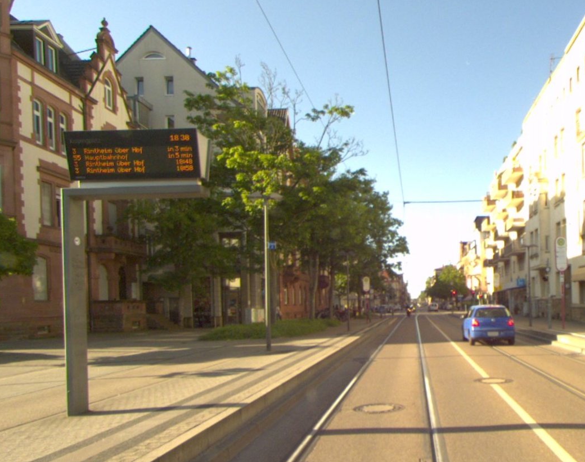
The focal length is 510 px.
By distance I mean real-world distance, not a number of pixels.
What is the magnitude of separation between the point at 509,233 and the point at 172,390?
5680cm

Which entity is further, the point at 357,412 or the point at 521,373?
the point at 521,373

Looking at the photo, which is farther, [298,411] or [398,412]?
[298,411]

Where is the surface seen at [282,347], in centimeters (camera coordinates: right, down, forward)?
(-23, 403, 1789)

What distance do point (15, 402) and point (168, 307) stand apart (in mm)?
30909

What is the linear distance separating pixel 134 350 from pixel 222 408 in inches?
565

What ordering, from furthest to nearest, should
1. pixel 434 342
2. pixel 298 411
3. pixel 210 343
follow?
pixel 210 343
pixel 434 342
pixel 298 411

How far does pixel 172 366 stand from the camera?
45.9 ft

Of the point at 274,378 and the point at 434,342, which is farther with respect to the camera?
the point at 434,342

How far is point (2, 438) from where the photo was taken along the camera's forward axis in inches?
261

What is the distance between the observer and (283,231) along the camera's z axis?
24.0 m

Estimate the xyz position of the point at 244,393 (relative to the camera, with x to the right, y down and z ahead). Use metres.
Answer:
(-0.70, 2.59, 8.23)

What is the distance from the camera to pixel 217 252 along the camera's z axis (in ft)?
109

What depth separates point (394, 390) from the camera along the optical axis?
30.6 ft

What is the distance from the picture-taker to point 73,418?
6845 mm

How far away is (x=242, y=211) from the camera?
22.1 meters

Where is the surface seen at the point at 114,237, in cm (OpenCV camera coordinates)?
(-964, 63, 3301)

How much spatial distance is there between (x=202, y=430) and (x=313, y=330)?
23488 mm

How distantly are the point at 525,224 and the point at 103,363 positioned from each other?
45.2 m

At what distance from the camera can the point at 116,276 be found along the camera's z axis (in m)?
34.6

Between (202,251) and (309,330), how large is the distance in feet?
31.0

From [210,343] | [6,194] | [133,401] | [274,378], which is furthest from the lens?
[6,194]

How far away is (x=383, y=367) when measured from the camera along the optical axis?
1283 centimetres
